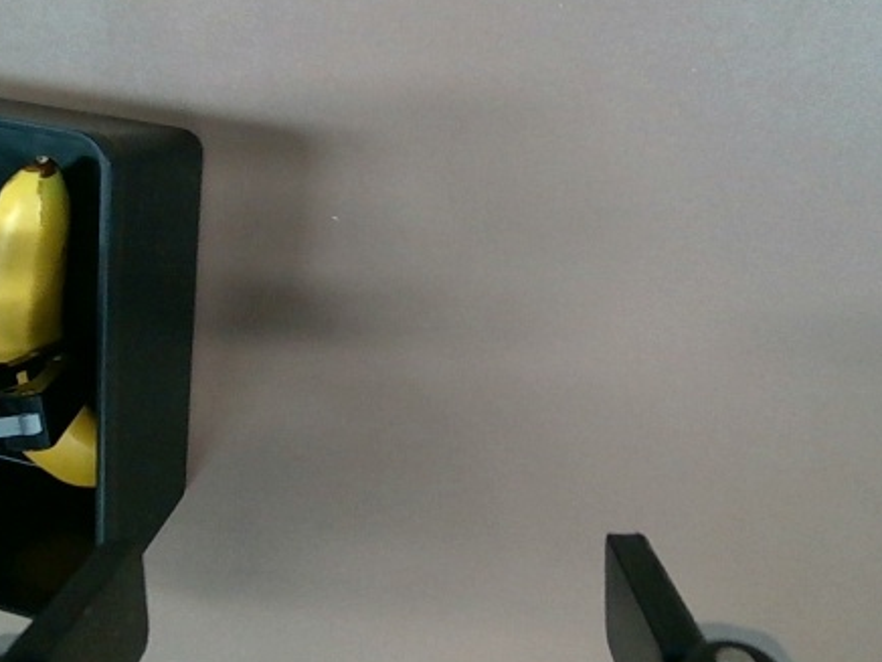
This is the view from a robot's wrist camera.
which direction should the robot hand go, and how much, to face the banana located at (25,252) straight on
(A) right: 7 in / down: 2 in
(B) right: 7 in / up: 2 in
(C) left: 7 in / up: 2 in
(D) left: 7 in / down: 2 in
C

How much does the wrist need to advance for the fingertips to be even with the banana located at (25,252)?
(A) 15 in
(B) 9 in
B

